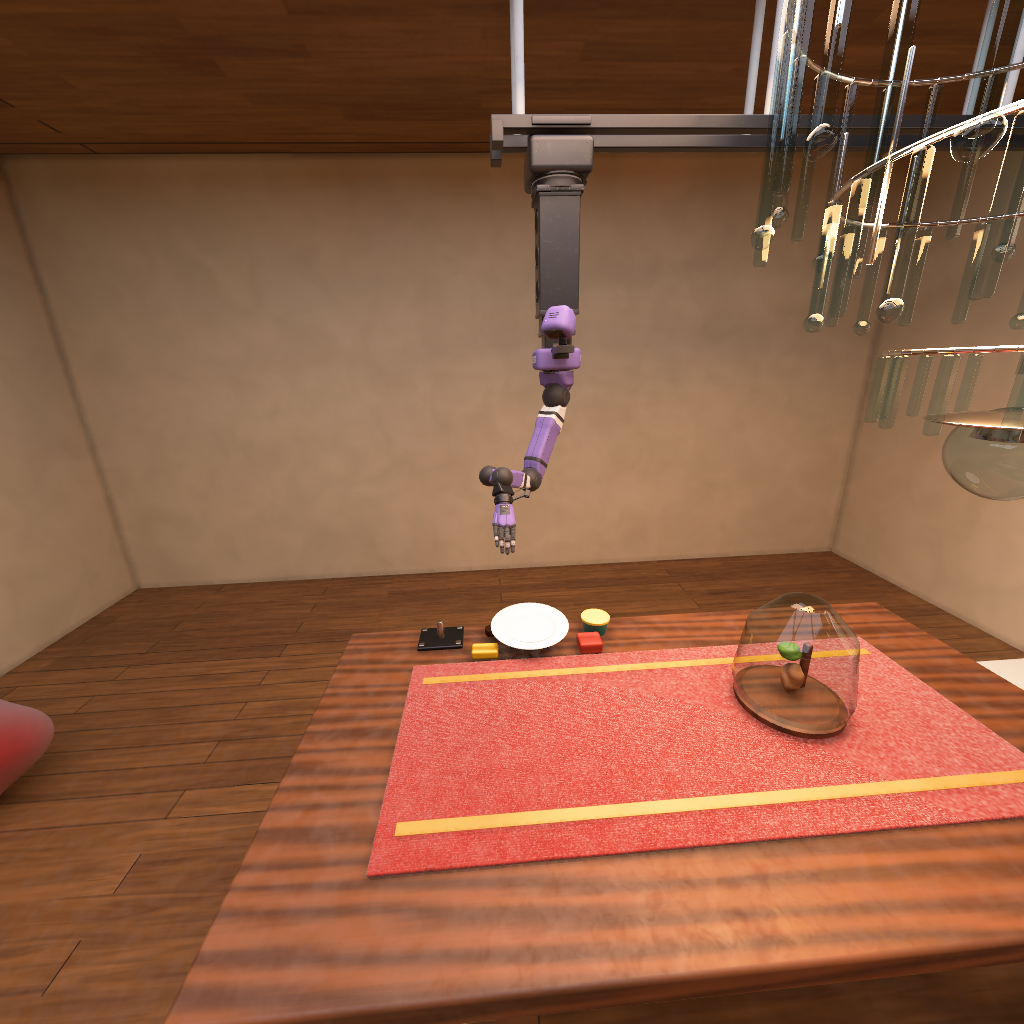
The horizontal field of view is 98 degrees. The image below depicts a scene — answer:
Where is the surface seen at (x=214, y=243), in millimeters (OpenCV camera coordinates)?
(-1990, -1796, 2963)

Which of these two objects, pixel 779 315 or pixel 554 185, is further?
pixel 779 315

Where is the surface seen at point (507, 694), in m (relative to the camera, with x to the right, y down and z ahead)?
(-0.013, 0.511, 1.240)

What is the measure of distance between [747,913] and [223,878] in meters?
1.717

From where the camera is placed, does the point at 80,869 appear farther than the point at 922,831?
Yes

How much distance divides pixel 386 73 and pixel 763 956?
326.4cm

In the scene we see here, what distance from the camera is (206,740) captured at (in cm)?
212.4

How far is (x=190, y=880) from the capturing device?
60.46 inches

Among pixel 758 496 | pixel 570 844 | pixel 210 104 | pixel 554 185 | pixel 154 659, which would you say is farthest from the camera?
pixel 758 496

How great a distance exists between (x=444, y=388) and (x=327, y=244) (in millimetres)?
1203

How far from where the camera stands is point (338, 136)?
2.652 metres

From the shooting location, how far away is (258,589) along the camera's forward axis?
3.600m

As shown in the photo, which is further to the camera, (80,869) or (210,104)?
(210,104)

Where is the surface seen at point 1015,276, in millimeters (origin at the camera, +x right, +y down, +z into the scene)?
(2878, -1346, 2533)

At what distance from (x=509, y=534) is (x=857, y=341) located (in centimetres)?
363.3

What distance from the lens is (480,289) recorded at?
3.155 metres

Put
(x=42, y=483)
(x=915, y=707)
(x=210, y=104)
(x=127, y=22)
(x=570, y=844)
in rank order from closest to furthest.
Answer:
(x=570, y=844), (x=915, y=707), (x=127, y=22), (x=210, y=104), (x=42, y=483)

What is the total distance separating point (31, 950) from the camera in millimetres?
1360

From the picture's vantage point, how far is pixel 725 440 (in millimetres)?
3617

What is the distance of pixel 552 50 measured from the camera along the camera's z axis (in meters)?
1.982

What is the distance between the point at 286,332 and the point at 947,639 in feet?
15.633

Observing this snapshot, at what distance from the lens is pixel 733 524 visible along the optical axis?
12.649ft

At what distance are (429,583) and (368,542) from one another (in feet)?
2.034
